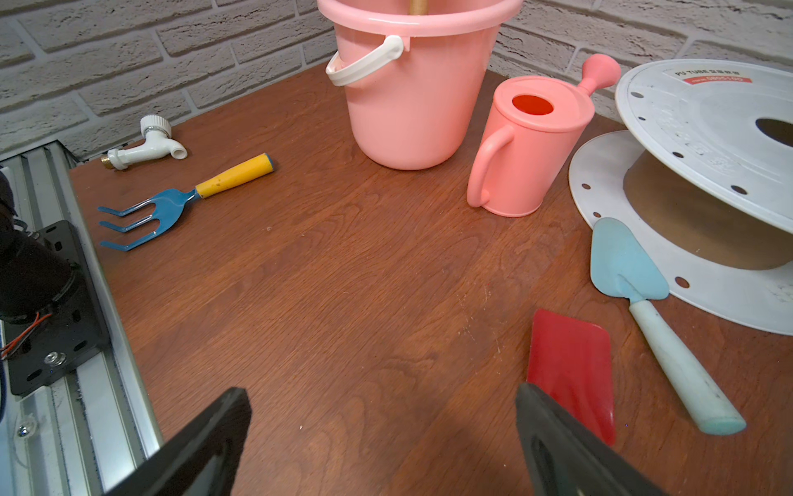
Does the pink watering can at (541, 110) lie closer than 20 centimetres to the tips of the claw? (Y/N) N
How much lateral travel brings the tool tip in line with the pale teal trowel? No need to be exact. right 25 centimetres
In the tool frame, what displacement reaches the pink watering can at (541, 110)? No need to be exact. right 16 centimetres; up 7 centimetres; forward 26 centimetres
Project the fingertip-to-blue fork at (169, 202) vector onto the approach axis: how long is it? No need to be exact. roughly 28 centimetres
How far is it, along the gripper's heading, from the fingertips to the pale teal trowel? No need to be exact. roughly 19 centimetres
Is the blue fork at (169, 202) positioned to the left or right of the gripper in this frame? left
